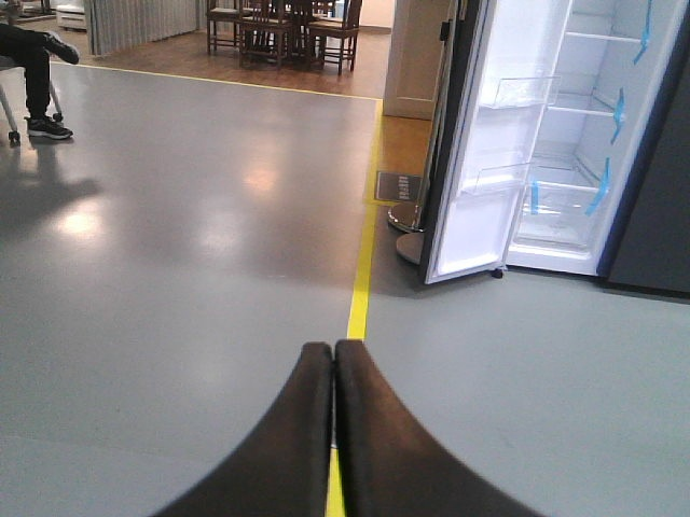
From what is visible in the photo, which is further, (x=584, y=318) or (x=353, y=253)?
(x=353, y=253)

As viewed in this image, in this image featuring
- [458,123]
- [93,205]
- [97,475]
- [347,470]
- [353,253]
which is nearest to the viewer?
[347,470]

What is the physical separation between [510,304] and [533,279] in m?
0.235

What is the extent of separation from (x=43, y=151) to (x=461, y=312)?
7.937 ft

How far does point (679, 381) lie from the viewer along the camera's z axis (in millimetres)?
1559

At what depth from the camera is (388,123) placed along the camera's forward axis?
4.059 metres

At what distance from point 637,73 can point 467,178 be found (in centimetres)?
74.5

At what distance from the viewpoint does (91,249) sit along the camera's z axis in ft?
6.596

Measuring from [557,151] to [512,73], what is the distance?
2.747 feet

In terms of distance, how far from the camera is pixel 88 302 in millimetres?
1702

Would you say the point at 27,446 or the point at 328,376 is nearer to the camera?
the point at 328,376

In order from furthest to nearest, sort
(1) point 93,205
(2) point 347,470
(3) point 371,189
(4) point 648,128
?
(3) point 371,189, (1) point 93,205, (4) point 648,128, (2) point 347,470

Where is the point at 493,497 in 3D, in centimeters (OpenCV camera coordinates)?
(1.9, 3.0, 6.2)

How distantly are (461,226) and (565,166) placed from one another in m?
0.799

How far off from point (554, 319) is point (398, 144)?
78.44 inches

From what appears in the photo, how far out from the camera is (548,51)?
164.2 cm

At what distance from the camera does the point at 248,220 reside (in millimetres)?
2327

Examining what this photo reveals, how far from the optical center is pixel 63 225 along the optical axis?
2163 millimetres

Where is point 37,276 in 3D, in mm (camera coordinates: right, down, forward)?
(-998, 138, 1821)

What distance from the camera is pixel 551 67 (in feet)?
5.419

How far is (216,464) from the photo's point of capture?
1185 millimetres

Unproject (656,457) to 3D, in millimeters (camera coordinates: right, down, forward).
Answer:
(781, 536, 1294)

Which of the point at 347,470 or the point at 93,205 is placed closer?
the point at 347,470
